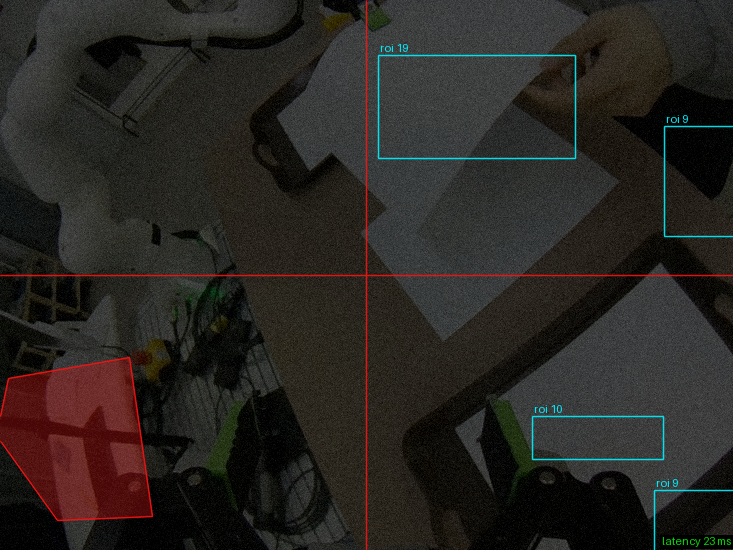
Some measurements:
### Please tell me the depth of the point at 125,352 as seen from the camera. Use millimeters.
996 millimetres.

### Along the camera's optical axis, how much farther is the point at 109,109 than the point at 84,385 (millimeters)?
2257 millimetres.

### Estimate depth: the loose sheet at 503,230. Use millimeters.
490 millimetres.

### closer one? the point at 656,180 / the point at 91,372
The point at 656,180.

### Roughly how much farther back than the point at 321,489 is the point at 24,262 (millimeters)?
1916 millimetres.

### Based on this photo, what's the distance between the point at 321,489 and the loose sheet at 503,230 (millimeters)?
509 millimetres.

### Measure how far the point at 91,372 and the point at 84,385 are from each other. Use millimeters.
76 millimetres.

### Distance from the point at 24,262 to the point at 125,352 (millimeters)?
2708 millimetres.

